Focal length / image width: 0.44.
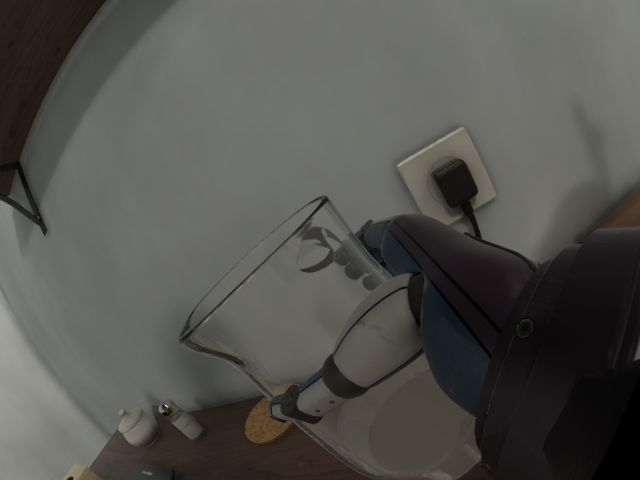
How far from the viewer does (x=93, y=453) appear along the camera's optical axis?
57.8 cm

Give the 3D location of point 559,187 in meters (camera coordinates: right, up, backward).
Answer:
(0.287, 0.063, -0.245)

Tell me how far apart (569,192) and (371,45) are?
289 mm

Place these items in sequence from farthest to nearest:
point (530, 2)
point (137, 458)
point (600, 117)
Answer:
point (137, 458) → point (600, 117) → point (530, 2)

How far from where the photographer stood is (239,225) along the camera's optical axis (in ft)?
1.03

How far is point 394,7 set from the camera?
21.3cm

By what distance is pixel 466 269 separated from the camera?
61 millimetres

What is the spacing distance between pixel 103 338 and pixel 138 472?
0.29 meters

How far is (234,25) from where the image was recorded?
23.8cm

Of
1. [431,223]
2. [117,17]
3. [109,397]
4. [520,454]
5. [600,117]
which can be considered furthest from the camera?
[109,397]

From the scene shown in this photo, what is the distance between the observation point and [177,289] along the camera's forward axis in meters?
0.36

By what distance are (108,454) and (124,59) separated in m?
0.87

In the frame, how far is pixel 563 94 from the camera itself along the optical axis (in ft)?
0.68

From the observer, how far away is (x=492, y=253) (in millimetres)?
62

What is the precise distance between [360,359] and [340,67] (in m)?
0.27

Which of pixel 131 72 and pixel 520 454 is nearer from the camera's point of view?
pixel 520 454

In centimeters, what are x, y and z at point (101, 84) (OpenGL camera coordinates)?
(-31.7, 22.6, -27.4)

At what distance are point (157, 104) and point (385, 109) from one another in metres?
0.27

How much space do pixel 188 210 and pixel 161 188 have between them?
0.162ft

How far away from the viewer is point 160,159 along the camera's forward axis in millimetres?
301

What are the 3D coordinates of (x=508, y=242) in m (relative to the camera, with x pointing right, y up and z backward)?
(0.221, -0.003, -0.277)

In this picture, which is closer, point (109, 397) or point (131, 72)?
point (131, 72)

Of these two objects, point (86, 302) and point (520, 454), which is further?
point (86, 302)
